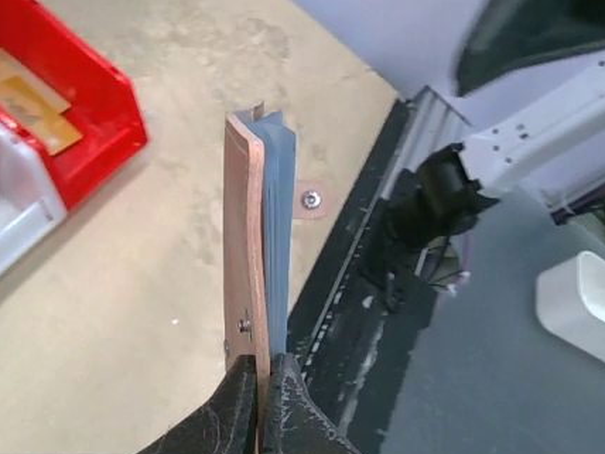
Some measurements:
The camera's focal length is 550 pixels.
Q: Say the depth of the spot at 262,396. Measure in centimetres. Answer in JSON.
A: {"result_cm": 11.6}
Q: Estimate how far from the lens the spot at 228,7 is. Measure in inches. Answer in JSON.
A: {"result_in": 29.7}
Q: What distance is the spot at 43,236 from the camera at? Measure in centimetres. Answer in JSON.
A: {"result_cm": 45.8}
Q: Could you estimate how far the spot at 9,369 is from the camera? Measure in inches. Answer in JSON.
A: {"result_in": 16.6}
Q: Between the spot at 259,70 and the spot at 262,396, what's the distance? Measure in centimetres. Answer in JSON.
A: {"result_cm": 66.0}
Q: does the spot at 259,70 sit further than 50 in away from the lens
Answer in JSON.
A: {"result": false}
